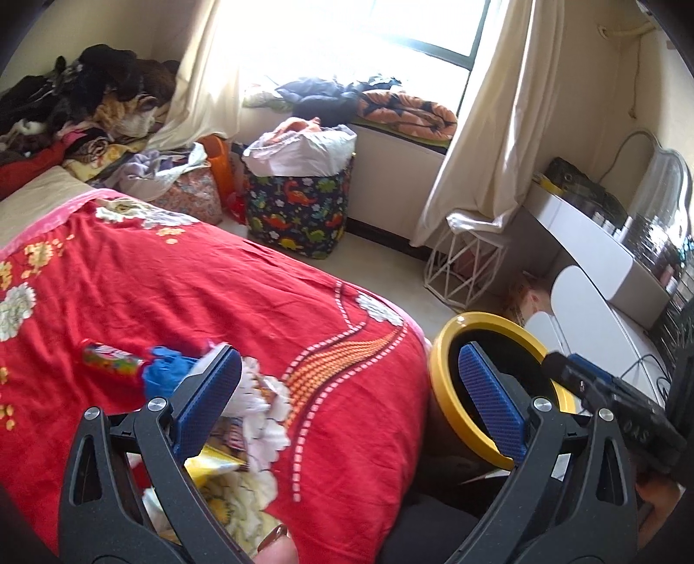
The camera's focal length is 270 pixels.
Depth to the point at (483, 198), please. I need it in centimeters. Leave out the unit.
115.3
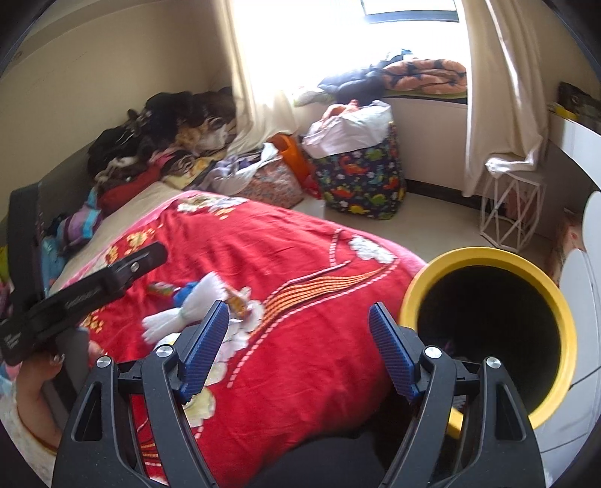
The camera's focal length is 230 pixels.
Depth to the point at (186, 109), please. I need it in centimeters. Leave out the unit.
130.2
